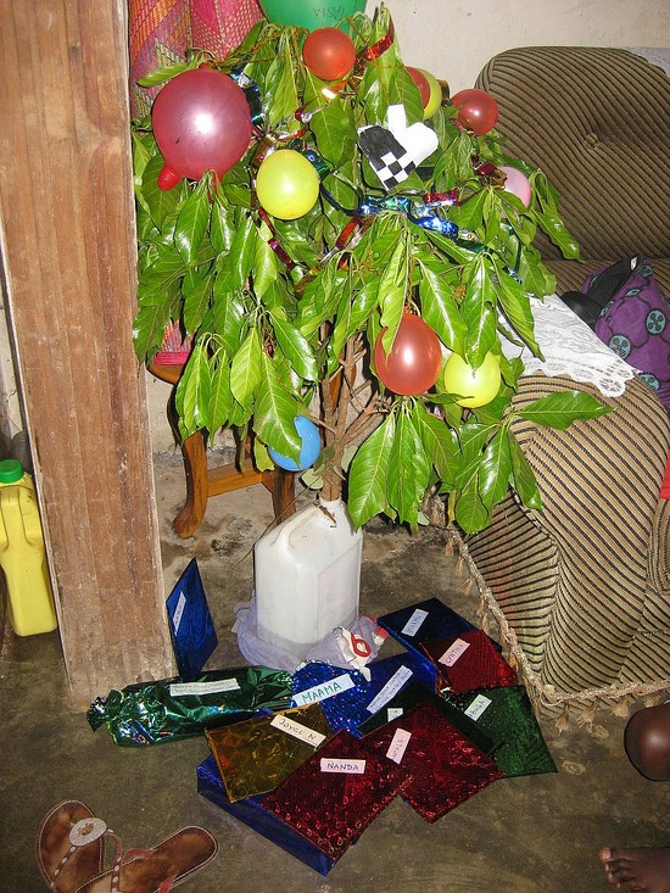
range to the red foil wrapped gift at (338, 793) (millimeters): 2029
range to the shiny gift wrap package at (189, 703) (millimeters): 2157
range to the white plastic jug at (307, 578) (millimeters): 2152
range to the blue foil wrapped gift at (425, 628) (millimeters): 2370
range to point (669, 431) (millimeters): 2004
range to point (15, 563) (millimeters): 2243
